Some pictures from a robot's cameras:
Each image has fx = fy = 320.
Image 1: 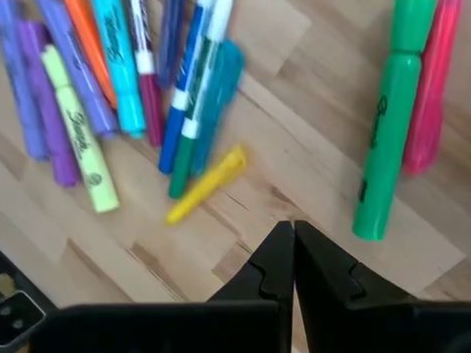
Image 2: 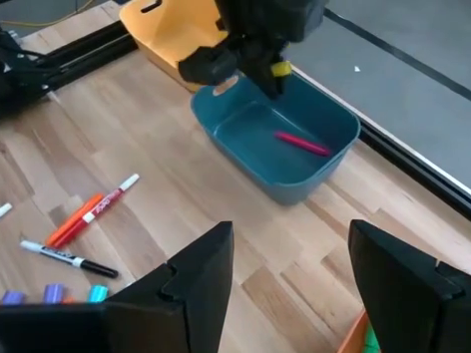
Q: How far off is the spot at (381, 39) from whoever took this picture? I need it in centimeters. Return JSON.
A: {"answer_cm": 198.9}
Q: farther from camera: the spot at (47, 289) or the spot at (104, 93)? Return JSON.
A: {"answer": "spot at (104, 93)"}
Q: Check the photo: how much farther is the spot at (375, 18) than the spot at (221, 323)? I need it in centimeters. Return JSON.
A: {"answer_cm": 202.2}
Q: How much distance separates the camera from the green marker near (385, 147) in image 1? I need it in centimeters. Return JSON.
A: {"answer_cm": 15.0}
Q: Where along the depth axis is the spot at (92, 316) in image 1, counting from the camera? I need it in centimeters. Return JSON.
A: {"answer_cm": 3.7}
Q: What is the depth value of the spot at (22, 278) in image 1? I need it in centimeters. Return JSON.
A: {"answer_cm": 35.9}
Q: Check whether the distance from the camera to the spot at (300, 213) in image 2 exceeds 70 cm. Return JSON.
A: {"answer": false}
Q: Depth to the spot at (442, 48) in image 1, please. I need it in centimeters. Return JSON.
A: {"answer_cm": 13.6}
